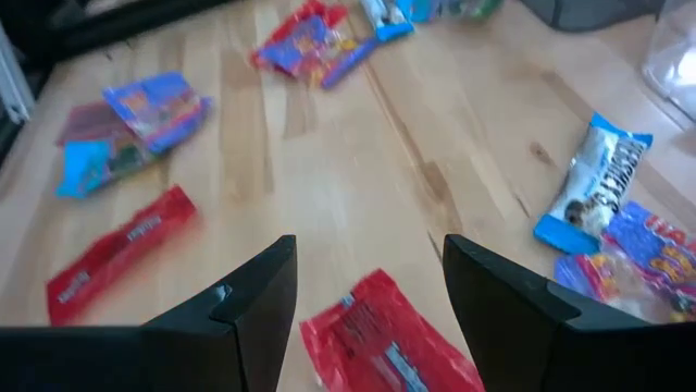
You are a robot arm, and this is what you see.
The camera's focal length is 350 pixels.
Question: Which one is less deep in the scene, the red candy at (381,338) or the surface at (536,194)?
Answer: The red candy at (381,338)

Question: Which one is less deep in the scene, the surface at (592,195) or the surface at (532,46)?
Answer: The surface at (592,195)

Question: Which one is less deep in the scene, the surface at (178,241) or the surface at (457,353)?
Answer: The surface at (457,353)

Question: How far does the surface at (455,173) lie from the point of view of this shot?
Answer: 0.225 m

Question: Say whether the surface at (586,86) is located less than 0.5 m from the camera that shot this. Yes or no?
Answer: Yes

